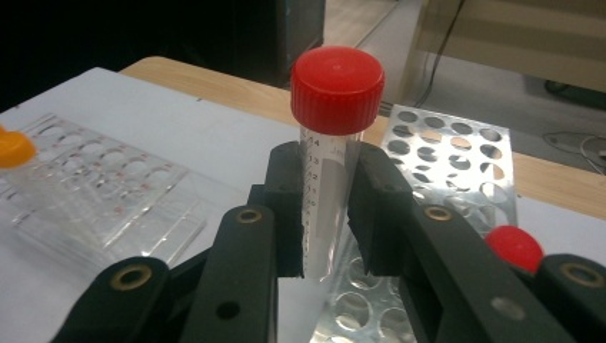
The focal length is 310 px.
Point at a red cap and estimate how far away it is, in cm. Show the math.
Pixel: (338, 76)
Edge pixels: (292, 91), (380, 91)
Size in pixels = 380 - 292 = 88 px
Physical size ≈ 1.8 cm
Depth = focal length * physical size / size in pixels = 310 * 1.8 / 88 = 6.3 cm
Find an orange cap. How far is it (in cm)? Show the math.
Pixel: (17, 149)
Edge pixels: (17, 132), (17, 166)
Size in pixels = 166 - 132 = 34 px
Physical size ≈ 2.0 cm
Depth = focal length * physical size / size in pixels = 310 * 2.0 / 34 = 18.2 cm
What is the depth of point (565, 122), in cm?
162.6
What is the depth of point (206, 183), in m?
0.320
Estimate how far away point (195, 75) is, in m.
0.515
